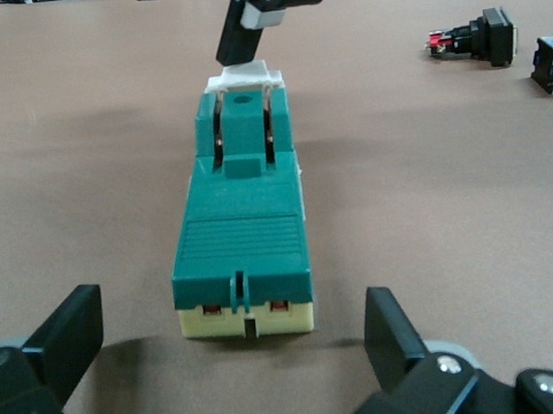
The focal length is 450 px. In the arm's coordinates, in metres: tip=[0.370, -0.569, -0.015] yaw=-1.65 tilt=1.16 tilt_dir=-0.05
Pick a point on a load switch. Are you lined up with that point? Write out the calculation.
Load switch: pixel (244, 208)
Where the gripper would land, going straight down: (233, 311)
Error right in the image ≈ 0.007 m
Error up in the image ≈ 0.016 m
Image right, in the arm's axes = (cos(yaw), sin(yaw)) = (cos(-1.65), sin(-1.65)) = (-0.079, -0.997)
Image up, in the arm's axes = (-sin(yaw), cos(yaw)) = (0.997, -0.079)
Move = error right * image right + error up * image up = 0.007 * (-0.079, -0.997) + 0.016 * (0.997, -0.079) = (0.015, -0.008) m
Target = tip + move = (0.370, -0.569) + (0.015, -0.008) = (0.385, -0.577) m
Distance to move = sqrt(0.015^2 + (-0.008)^2) = 0.017 m
Lined up (within 0.02 m)? 0.017 < 0.02, so yes
